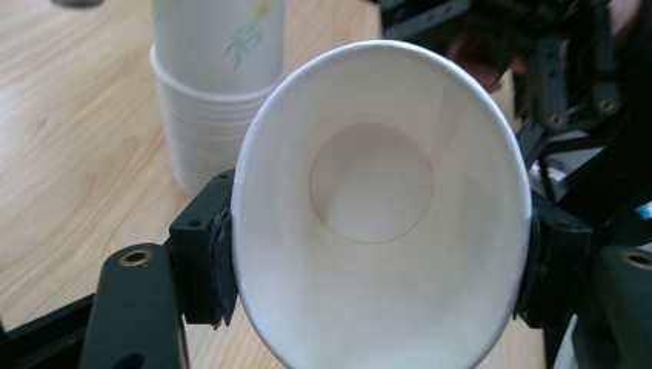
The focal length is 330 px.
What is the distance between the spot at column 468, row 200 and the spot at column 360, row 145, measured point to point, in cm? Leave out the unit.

4.0

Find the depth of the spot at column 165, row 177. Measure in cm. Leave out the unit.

25.0

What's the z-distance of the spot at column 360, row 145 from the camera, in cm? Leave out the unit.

11.3

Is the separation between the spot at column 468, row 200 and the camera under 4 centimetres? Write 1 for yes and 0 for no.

0

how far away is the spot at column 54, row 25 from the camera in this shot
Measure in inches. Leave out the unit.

12.5

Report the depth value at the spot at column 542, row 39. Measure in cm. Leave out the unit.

17.0

